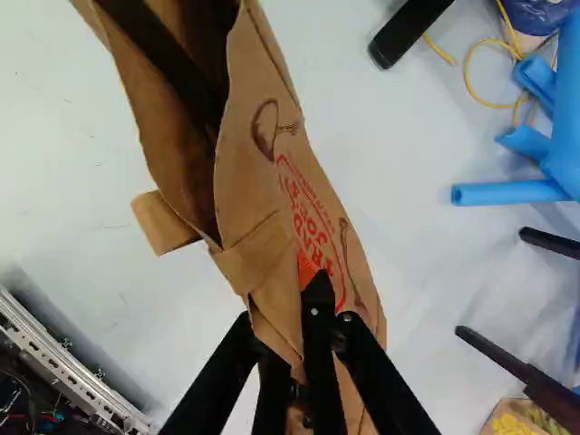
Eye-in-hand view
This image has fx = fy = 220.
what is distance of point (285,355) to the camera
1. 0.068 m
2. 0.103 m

2

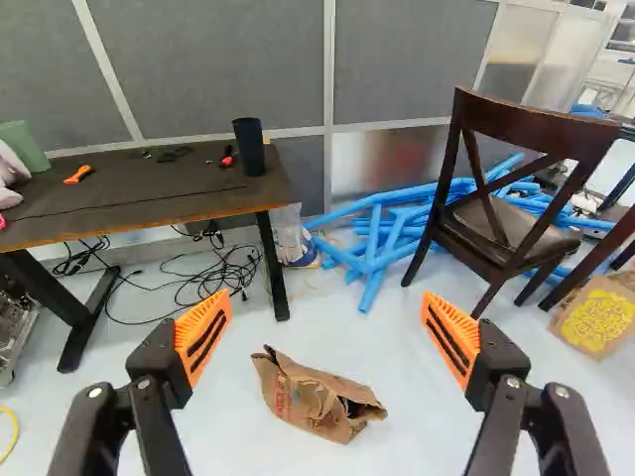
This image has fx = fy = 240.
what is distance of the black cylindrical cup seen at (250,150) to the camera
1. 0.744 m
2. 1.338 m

1

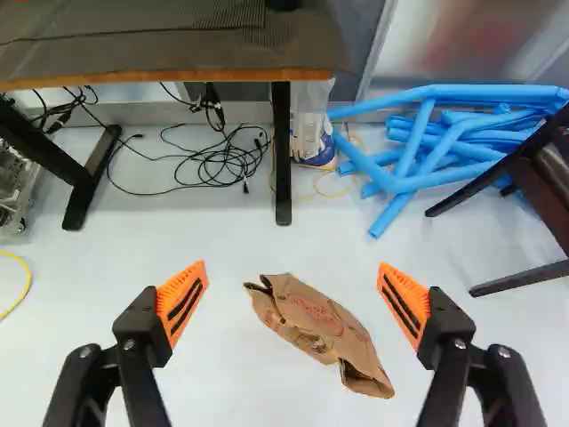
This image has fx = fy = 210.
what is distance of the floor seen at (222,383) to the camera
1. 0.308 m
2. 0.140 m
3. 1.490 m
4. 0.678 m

4

